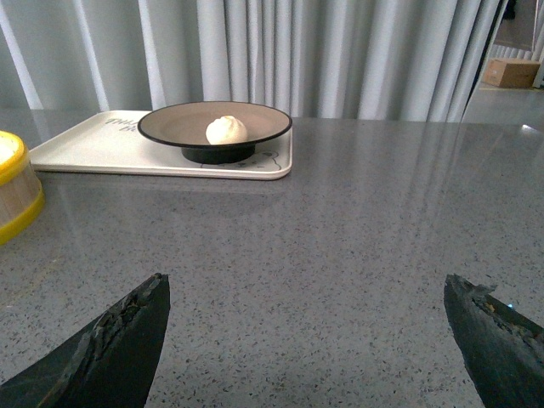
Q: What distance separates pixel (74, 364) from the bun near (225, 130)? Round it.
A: about 43 cm
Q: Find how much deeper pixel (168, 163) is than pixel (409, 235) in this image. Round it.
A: about 13 cm
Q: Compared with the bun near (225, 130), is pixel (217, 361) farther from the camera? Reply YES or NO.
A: NO
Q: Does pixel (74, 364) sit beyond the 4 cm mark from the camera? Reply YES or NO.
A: YES
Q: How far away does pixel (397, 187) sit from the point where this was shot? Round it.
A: about 44 cm
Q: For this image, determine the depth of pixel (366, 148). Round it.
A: about 57 cm
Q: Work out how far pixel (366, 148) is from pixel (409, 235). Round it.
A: about 26 cm
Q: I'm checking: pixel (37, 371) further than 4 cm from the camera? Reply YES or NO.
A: YES
